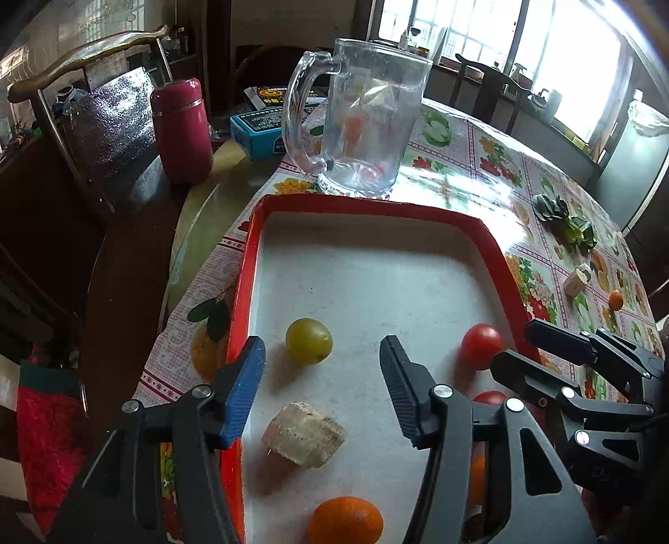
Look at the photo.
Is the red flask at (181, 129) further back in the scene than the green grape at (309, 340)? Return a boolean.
True
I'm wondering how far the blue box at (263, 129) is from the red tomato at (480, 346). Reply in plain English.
The distance is about 298 mm.
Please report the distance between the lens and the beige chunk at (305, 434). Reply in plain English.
Close to 101 mm.
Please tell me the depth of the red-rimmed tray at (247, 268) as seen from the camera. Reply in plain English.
157 mm or so.
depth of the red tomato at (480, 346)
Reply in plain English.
Roughly 140 mm from the viewpoint.
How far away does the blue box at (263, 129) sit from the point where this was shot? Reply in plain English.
Looks like 259 mm.
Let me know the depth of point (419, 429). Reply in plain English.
Depth: 63 mm.
